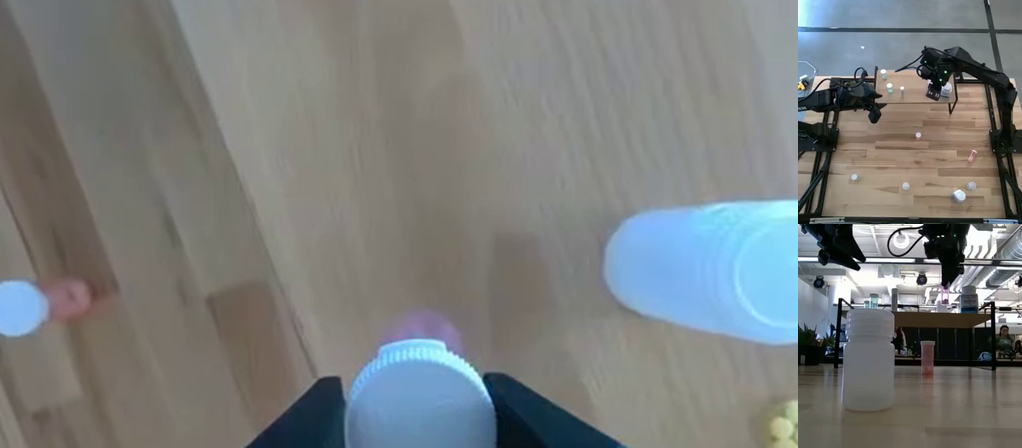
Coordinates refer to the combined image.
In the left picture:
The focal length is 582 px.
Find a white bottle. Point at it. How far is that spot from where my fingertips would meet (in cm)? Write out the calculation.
Where the fingertips would meet: pixel (420, 401), depth ~ 10.9 cm
White bottle: pixel (733, 270), depth ~ 12.6 cm
Forward = object depth - fingertip depth = 12.6 - 10.9 = 1.7 cm
Right of the fingertips ~ 7.0 cm
Down from the fingertips ~ -2.5 cm
Total distance = sqrt(forward**2 + right**2 + down**2) = sqrt(1.7**2 + 7.0**2 + (-2.5)**2) = 7.6 cm
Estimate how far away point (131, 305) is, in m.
0.337
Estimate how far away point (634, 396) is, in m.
0.189
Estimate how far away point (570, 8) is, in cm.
18.2
